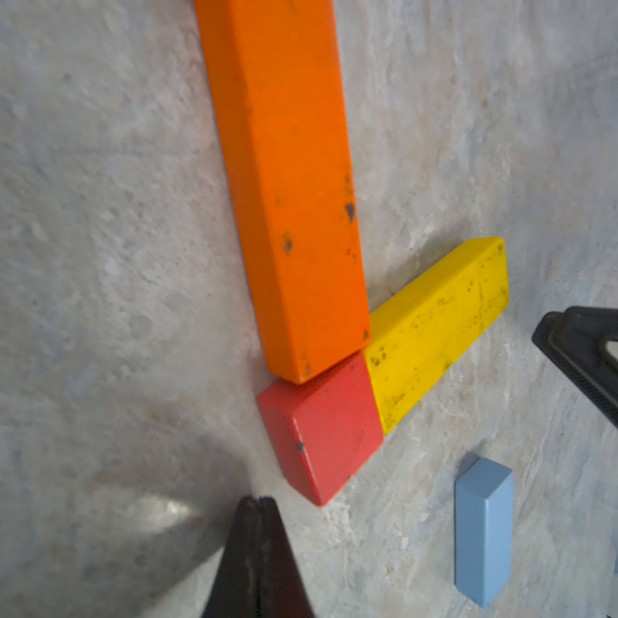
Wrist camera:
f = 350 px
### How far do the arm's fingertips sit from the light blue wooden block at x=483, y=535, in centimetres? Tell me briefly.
It measures 13.4 cm.

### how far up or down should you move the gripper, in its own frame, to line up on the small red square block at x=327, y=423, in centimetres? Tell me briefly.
You'd move 2.2 cm up.

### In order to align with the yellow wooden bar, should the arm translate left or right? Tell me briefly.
My answer: right.

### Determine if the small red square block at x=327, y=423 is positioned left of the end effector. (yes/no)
No

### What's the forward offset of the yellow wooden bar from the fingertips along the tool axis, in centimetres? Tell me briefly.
About 4.1 cm, forward only.

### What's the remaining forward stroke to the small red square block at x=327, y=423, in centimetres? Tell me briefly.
0.7 cm from the fingertips.

